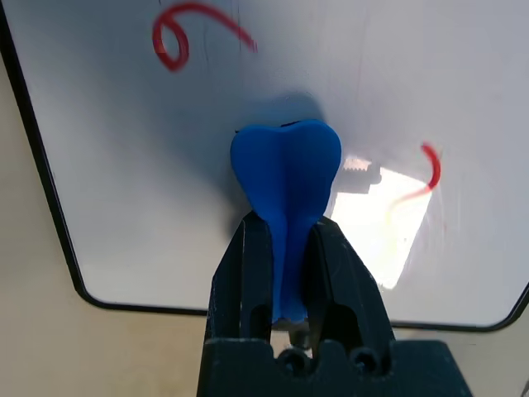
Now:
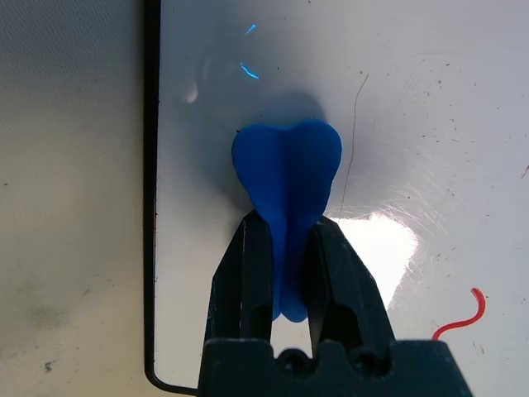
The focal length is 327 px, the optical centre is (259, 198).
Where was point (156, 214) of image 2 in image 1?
[33, 97]
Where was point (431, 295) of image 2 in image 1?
[374, 166]
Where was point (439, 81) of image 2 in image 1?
out of view
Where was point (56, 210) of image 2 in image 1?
out of view
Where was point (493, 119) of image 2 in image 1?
out of view
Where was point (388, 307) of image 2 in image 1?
hidden
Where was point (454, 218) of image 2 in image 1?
[382, 56]
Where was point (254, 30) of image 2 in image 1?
out of view
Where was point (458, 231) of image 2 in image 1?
[390, 73]
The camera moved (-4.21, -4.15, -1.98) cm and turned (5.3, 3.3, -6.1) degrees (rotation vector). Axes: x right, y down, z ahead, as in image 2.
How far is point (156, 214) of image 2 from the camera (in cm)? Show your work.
Match in image 1: (33, 97)
Lens distortion: small
Corrected for the turn = (33, 97) rotated by (-5.3, -3.3, 6.1) degrees = (22, 101)
Disparity in x = 22 - 156 = -134 px
Pixels from centre = 22 - 259 = -237 px
Depth = (focal length · move right - pixels from centre · move ahead) / disparity = (327 · (-4.21) - (-237) · (-1.98)) / (-134) = (-1376.67 - 469.26) / (-134) = -1845.93 / (-134) = 13.8 cm
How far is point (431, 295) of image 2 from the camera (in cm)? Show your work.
Match in image 1: (374, 166)
Lens distortion: small
Corrected for the turn = (374, 166) rotated by (-5.3, -3.3, 6.1) degrees = (354, 208)
Disparity in y = 208 - 295 = -87 px
Pixels from centre = 208 - 198 = 10 px
Depth = (focal length · move down - pixels from centre · move ahead) / disparity = (327 · (-4.15) - 10 · (-1.98)) / (-87) = (-1357.05 - (-19.8)) / (-87) = -1337.25 / (-87) = 15.4 cm
